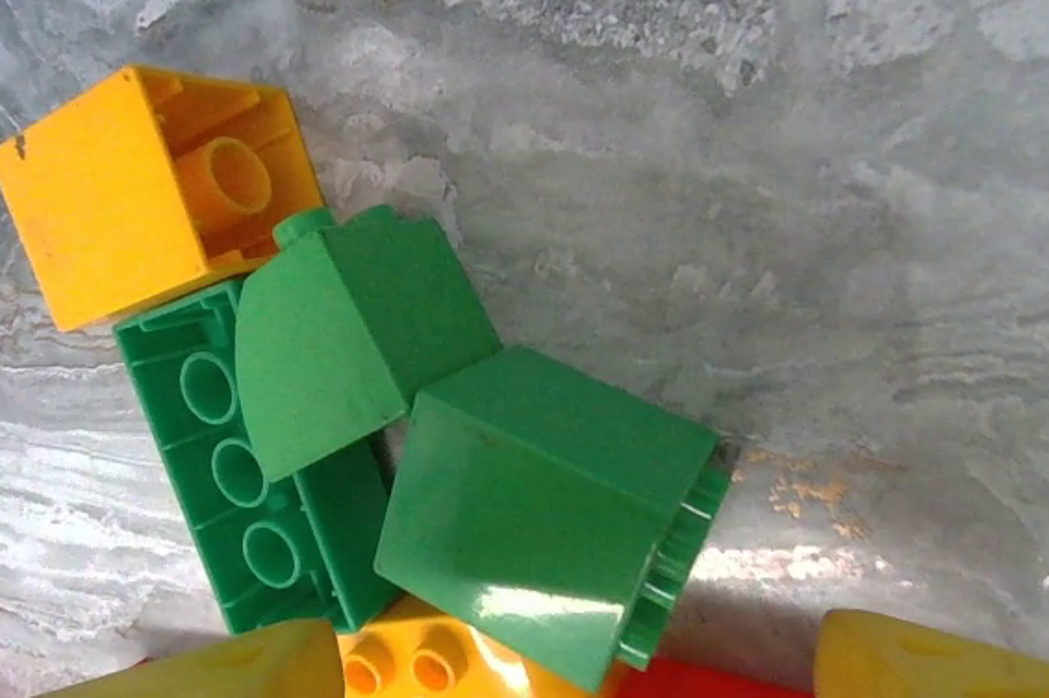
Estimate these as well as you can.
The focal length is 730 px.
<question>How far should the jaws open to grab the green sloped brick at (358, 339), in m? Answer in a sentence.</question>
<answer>Width-wise, the green sloped brick at (358, 339) comes in at 0.040 meters.</answer>
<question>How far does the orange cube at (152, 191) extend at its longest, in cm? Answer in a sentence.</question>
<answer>Measured end to end, the orange cube at (152, 191) is approximately 4.9 centimeters.</answer>
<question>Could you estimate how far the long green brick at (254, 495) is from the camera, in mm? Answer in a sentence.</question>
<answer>Measured from the camera, the long green brick at (254, 495) is 130 millimeters away.</answer>
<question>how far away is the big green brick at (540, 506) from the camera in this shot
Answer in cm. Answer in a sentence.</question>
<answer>The range from the camera to the big green brick at (540, 506) is 9.6 centimeters.</answer>
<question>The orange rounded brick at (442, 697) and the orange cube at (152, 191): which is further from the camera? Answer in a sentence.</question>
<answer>Between the orange rounded brick at (442, 697) and the orange cube at (152, 191), the greater distance from the camera belongs to the orange rounded brick.</answer>
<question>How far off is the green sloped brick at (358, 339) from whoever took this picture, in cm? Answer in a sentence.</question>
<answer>The camera sees the green sloped brick at (358, 339) at a depth of 10.0 centimeters.</answer>
